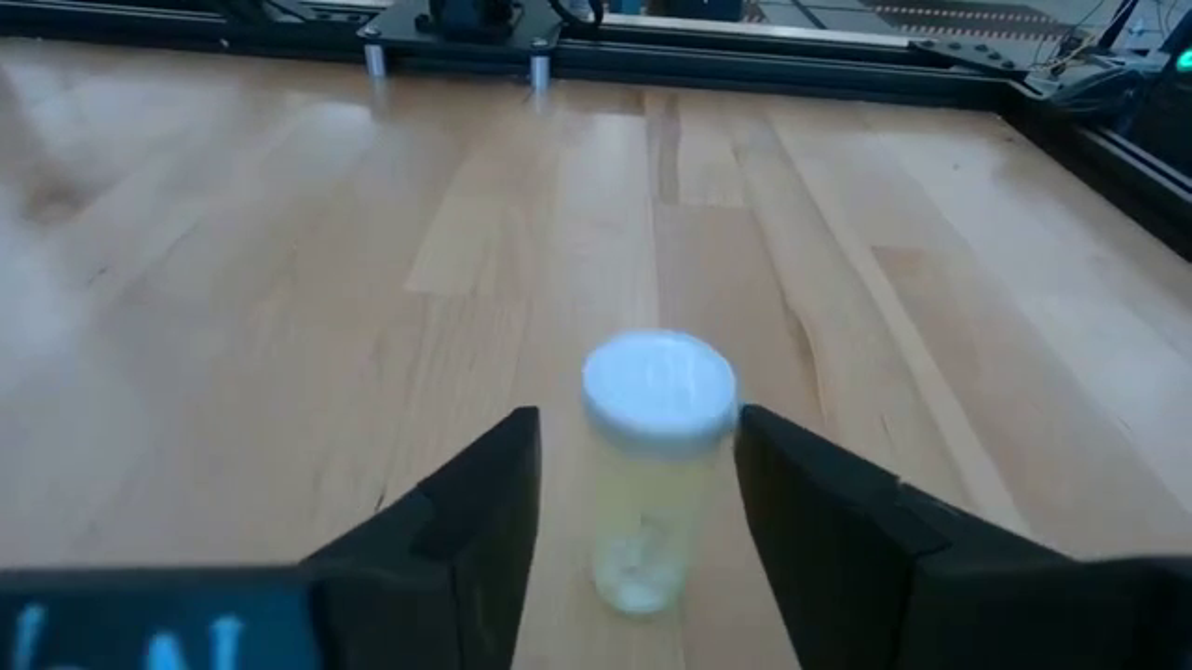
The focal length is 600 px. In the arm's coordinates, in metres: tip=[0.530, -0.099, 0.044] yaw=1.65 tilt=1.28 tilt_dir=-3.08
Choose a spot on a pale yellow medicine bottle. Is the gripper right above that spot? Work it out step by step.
Pale yellow medicine bottle: pixel (650, 464)
Going straight down, the gripper lands at: (650, 431)
Error right in the picture ≈ 0.000 m
Error up in the picture ≈ -0.006 m
Picture right, in the arm's axes = (cos(yaw), sin(yaw)) = (cos(1.65), sin(1.65)) = (-0.079, 0.997)
Picture up, in the arm's axes = (-sin(yaw), cos(yaw)) = (-0.997, -0.079)
Move = error right × picture right + error up × picture up = 0.000 × (-0.079, 0.997) + (-0.006) × (-0.997, -0.079) = (0.006, 0.000) m
Goal = tip + move = (0.530, -0.099) + (0.006, 0.000) = (0.536, -0.099) m
Length of the move = √(0.006² + 0.000²) = 0.006 m
Lined up (within 0.02 m)? 0.006 < 0.02, so yes
